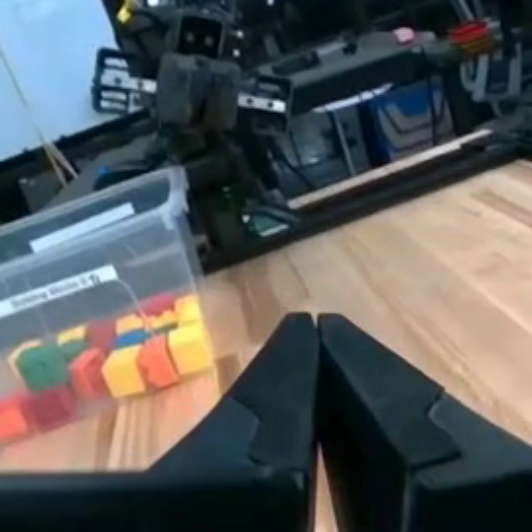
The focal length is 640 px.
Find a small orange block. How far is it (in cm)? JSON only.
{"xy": [158, 369], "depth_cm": 53.5}
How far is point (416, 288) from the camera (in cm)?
55.5
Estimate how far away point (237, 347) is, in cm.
56.2
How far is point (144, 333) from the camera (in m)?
0.53
